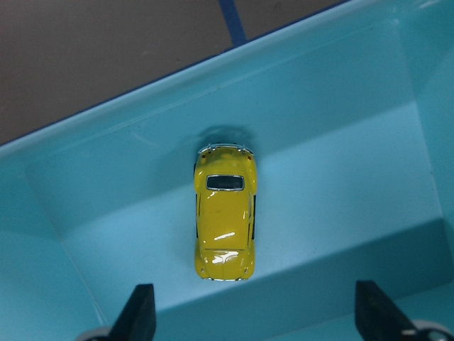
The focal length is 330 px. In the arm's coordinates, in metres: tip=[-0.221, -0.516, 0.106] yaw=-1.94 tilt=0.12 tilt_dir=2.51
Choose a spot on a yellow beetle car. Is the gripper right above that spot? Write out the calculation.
Yellow beetle car: pixel (224, 167)
Spot straight below the gripper: (249, 233)
Gap right in the picture ~ -0.016 m
Gap up in the picture ~ 0.047 m
Picture right, in the arm's axes = (cos(yaw), sin(yaw)) = (cos(-1.94), sin(-1.94)) = (-0.361, -0.933)
Picture up, in the arm's axes = (-sin(yaw), cos(yaw)) = (0.933, -0.361)
Move = gap right * picture right + gap up * picture up = -0.016 * (-0.361, -0.933) + 0.047 * (0.933, -0.361) = (0.050, -0.002) m
Goal = tip + move = (-0.221, -0.516) + (0.050, -0.002) = (-0.171, -0.518) m
Distance to move = sqrt(0.050**2 + (-0.002)**2) = 0.050 m
Lined up (within 0.02 m)? 0.050 >= 0.02, so no
